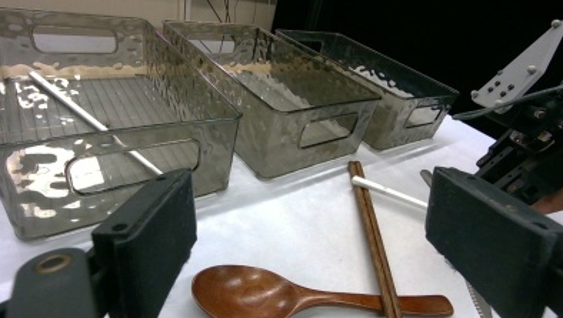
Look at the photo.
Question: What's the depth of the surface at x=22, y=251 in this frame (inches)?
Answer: It's about 7.6 in away.

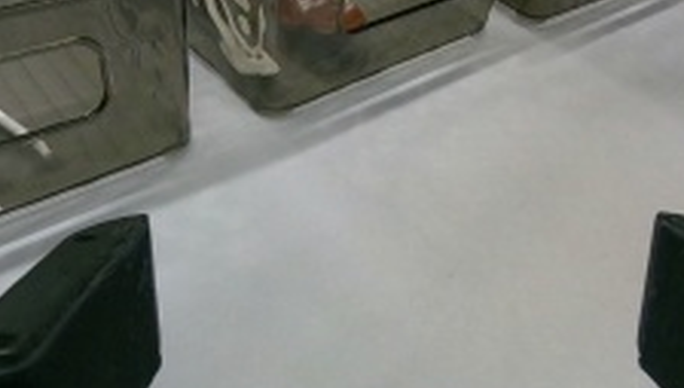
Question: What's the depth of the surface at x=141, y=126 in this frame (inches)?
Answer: It's about 9.7 in away.

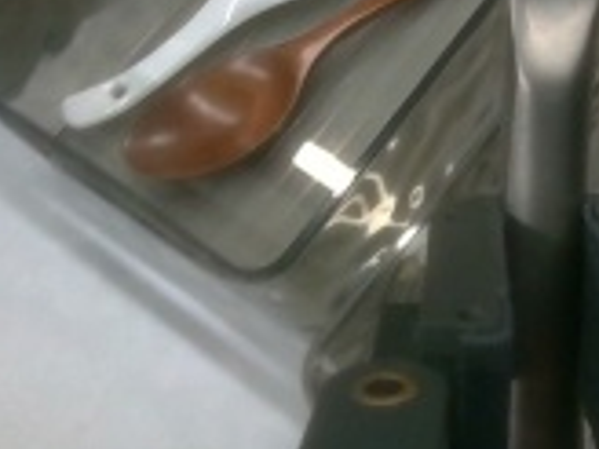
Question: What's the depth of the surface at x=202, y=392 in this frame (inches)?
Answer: It's about 10.4 in away.

